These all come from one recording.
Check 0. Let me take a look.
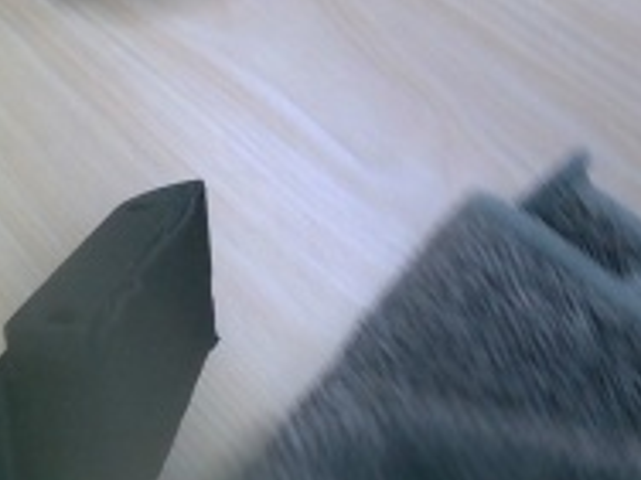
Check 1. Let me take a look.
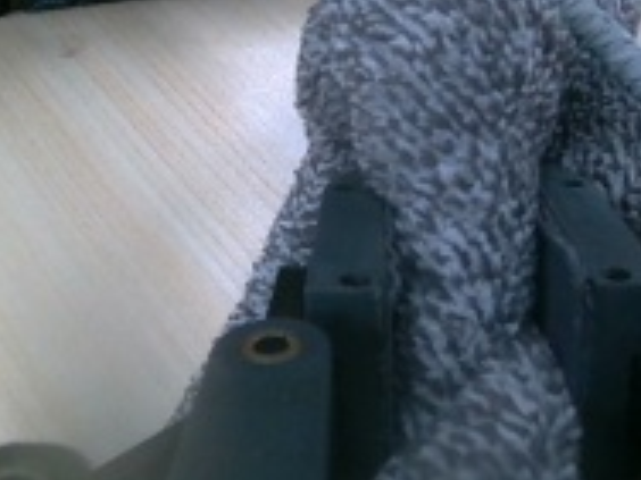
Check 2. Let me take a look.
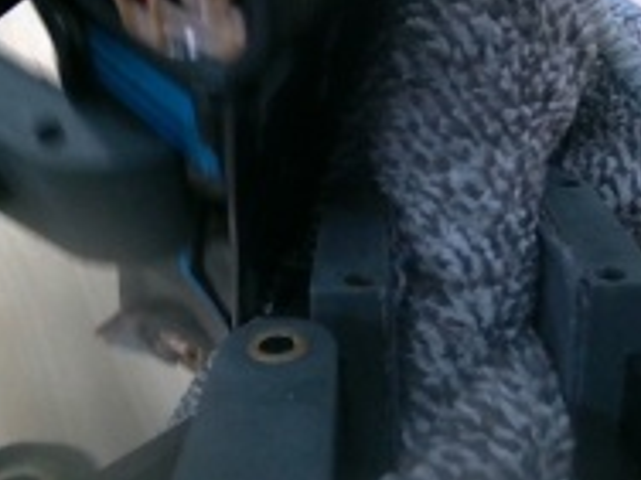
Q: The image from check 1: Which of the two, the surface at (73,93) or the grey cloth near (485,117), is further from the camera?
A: It's the surface at (73,93).
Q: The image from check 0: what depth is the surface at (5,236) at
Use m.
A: Roughly 0.214 metres.
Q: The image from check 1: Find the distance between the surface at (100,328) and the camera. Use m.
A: It's 0.139 metres away.
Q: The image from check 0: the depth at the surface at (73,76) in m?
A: 0.235 metres from the camera.
